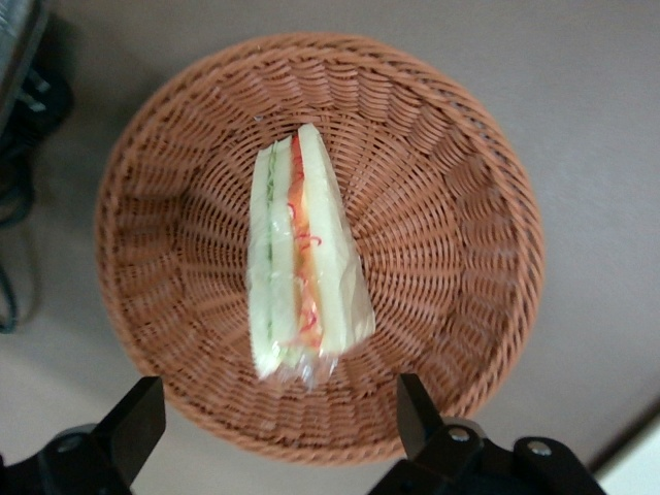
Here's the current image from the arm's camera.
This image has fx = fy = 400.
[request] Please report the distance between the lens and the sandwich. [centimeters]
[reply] around 21.4 centimetres
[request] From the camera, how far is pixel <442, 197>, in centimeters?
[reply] around 27.8 centimetres
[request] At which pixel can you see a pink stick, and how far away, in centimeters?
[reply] This photo doesn't show any pink stick.
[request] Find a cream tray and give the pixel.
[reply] I don't see the cream tray anywhere in the frame.
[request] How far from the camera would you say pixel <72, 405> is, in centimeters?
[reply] around 38.0 centimetres
